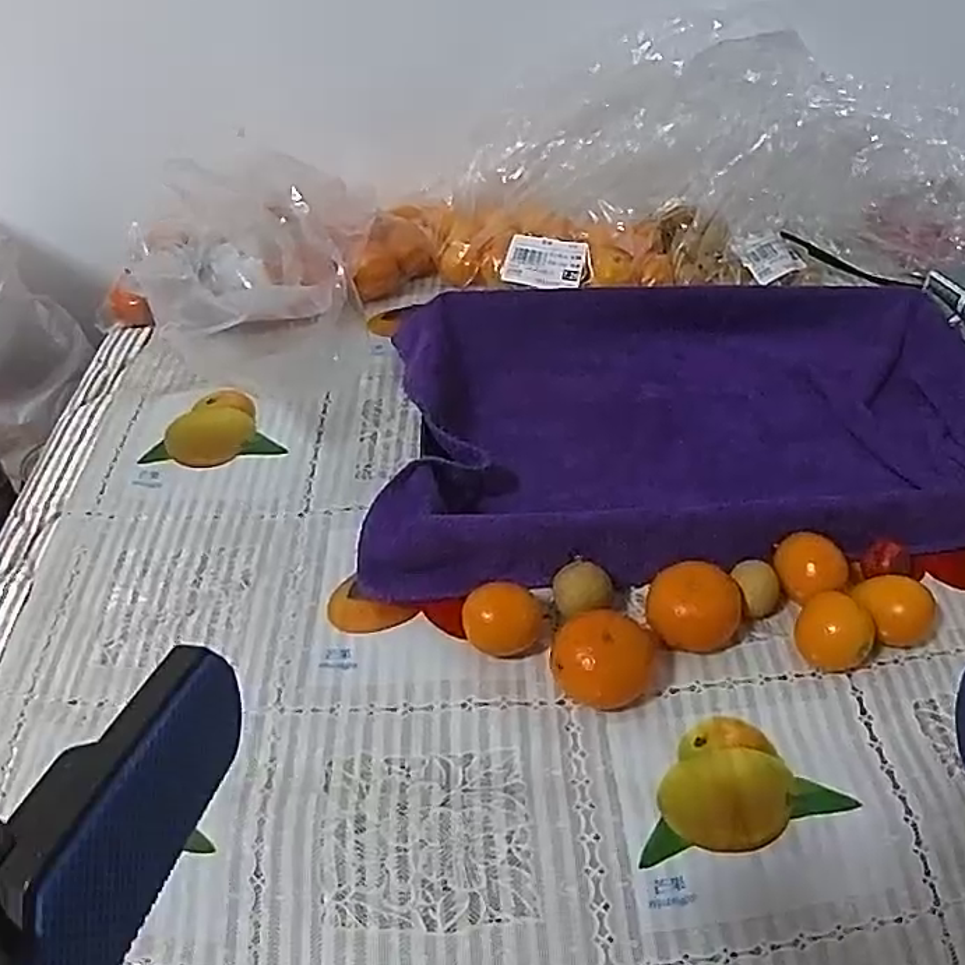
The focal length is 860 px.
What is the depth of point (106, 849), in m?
0.07
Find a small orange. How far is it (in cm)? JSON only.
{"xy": [696, 602], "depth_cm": 35.0}
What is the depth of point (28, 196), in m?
0.61
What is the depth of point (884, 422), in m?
0.49
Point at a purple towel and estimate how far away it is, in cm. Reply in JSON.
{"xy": [633, 432], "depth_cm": 47.5}
